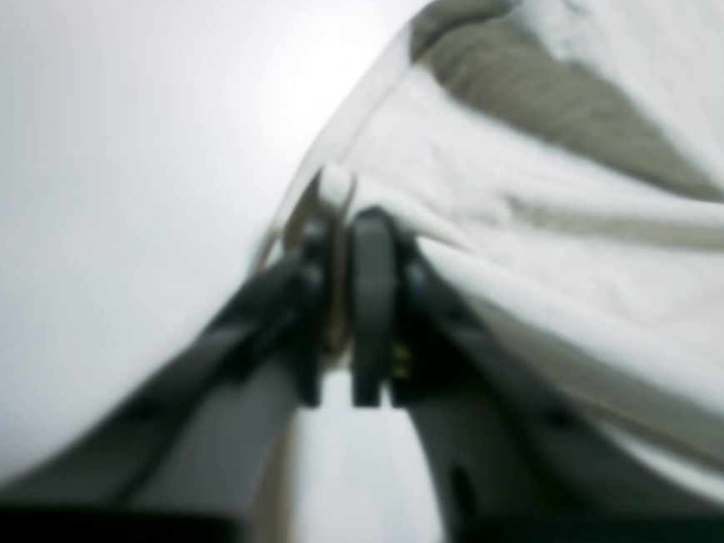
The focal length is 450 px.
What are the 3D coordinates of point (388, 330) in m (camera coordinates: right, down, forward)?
(0.006, 0.013, 0.098)

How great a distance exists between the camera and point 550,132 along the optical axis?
0.579 ft

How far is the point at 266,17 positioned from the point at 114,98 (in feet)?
0.183

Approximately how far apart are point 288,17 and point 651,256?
171 millimetres

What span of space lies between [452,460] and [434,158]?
11.1 cm

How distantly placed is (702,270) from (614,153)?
67 mm

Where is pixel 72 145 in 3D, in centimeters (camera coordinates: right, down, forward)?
(-8.8, -3.8, 13.4)

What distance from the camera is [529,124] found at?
0.571ft

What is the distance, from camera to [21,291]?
5.14 inches

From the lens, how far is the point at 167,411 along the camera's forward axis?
0.060m

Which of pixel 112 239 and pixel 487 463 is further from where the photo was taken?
pixel 112 239

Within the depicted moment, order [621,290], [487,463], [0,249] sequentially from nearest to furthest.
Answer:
[487,463] < [0,249] < [621,290]

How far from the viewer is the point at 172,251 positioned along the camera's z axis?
14.2cm

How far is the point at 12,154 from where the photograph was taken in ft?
0.426

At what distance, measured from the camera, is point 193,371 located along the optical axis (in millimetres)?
68

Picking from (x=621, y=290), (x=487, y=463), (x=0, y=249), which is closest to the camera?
(x=487, y=463)

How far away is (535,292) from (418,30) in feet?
0.341

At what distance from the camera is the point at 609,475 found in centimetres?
5.3

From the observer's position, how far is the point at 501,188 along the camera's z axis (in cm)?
16.8

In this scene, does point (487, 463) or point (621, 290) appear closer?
point (487, 463)

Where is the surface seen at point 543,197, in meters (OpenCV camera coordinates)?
(0.068, -0.028, 0.173)

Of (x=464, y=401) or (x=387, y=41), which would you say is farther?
(x=387, y=41)

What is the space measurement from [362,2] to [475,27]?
0.041 meters
